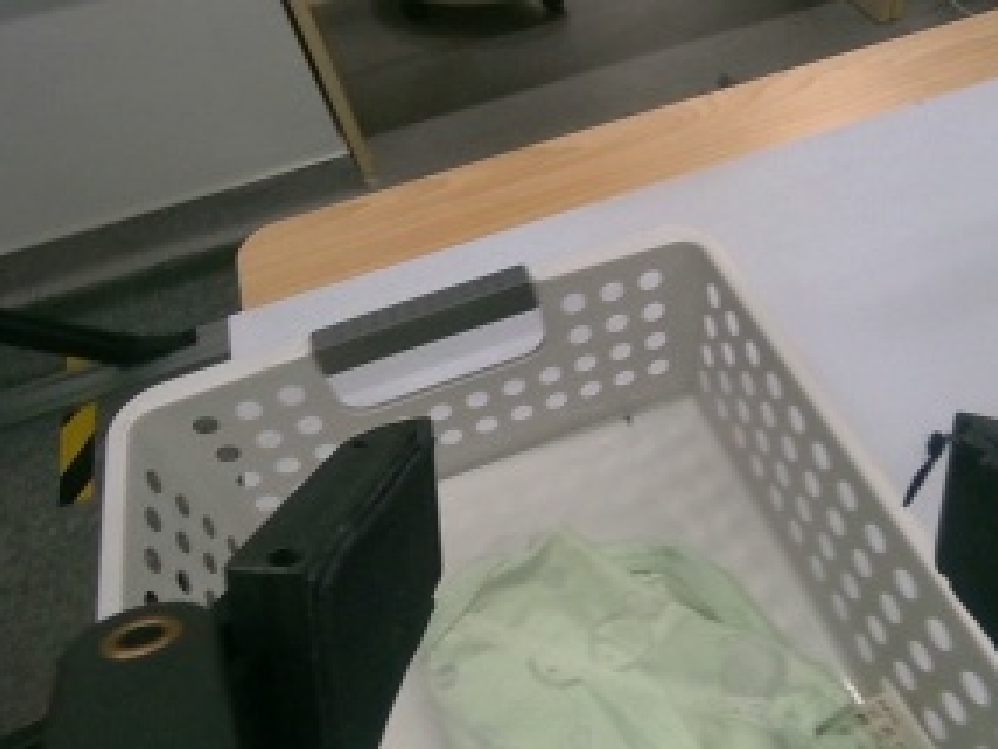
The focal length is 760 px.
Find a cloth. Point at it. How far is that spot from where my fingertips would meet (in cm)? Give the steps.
Where the fingertips would meet: pixel (678, 470), depth ≈ 11.4 cm
Cloth: pixel (660, 698), depth ≈ 24.0 cm
Forward = object depth − fingertip depth = 24.0 − 11.4 = 12.6 cm
Right of the fingertips ≈ 0.5 cm
Down from the fingertips ≈ 8.0 cm
Distance = √(forward² + right² + down²) = √(12.6² + 0.5² + 8.0²) = 14.9 cm
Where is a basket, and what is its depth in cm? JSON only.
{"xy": [432, 323], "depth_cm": 26.0}
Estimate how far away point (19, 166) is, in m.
1.180
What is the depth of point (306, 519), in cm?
7.4
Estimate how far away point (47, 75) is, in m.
1.110
